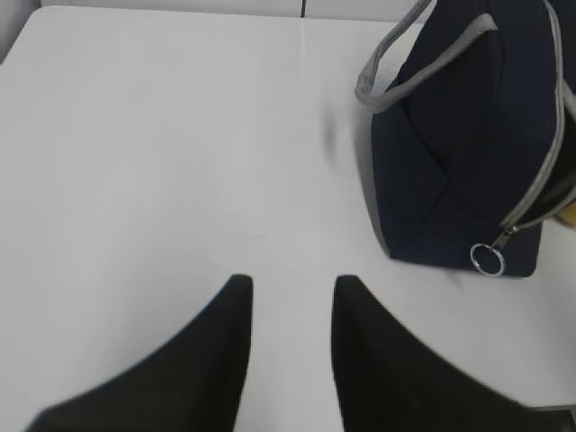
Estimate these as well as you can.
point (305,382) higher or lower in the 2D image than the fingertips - Lower.
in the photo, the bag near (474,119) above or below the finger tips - Above.
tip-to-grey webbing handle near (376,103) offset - Right 73 millimeters; up 16 millimeters; forward 297 millimeters.
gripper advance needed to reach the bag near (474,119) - 217 millimeters.
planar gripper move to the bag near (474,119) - Right 128 millimeters; up 17 millimeters.
